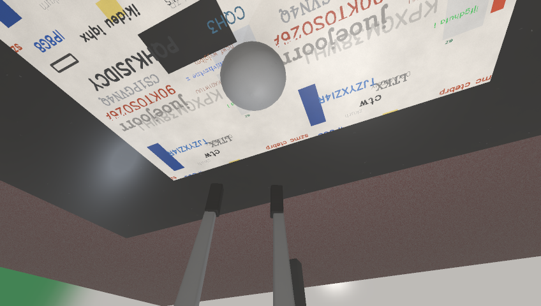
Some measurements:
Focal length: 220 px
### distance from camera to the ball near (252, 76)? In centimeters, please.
~19.4 cm.

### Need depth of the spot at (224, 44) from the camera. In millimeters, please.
~234 mm.

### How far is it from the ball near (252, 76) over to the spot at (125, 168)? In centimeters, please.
~30.7 cm.

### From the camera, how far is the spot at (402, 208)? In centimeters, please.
~211.7 cm.

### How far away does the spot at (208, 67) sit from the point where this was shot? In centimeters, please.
~25.1 cm.

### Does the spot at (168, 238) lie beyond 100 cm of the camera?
Yes.

